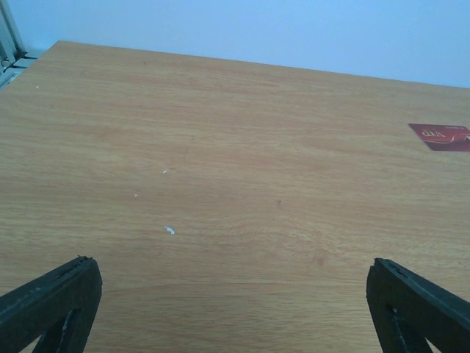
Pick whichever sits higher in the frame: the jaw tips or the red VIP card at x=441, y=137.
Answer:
The red VIP card at x=441, y=137 is higher in the frame.
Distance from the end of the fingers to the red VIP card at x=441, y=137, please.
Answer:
The red VIP card at x=441, y=137 is 36.8 cm away.
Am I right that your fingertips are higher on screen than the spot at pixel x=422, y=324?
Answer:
Yes.
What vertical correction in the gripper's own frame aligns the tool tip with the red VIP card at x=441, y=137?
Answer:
Move 4.0 cm down.
